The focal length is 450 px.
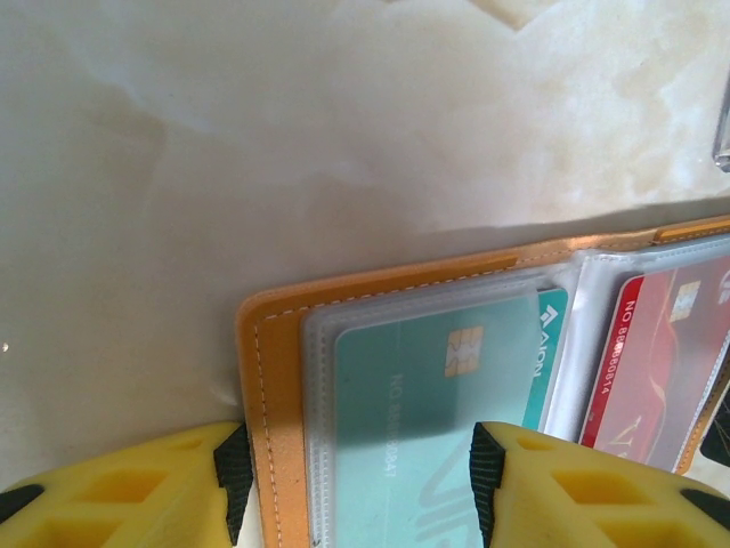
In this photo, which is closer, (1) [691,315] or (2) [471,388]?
(2) [471,388]

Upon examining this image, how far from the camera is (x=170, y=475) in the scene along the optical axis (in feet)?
0.222

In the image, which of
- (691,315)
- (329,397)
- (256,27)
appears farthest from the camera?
(691,315)

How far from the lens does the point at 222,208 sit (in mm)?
73

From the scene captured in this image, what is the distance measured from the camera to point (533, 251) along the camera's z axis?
10.2 centimetres

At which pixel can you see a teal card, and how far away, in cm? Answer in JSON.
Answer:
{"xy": [423, 411], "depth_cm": 9.4}

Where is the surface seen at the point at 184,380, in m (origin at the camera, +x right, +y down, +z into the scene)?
(-0.032, 0.019, 0.082)

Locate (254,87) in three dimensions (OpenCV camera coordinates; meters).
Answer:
(-0.016, -0.029, 0.068)

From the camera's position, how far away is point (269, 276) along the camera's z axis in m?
0.081

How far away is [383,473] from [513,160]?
7.2 cm

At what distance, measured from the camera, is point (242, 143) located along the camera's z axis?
0.071 m

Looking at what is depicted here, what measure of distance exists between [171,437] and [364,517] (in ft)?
0.162

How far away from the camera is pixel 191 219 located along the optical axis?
0.072 metres

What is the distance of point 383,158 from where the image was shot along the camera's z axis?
0.265ft

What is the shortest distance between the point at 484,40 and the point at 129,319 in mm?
78

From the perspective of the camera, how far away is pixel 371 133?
7.8 cm

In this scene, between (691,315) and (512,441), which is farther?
(691,315)
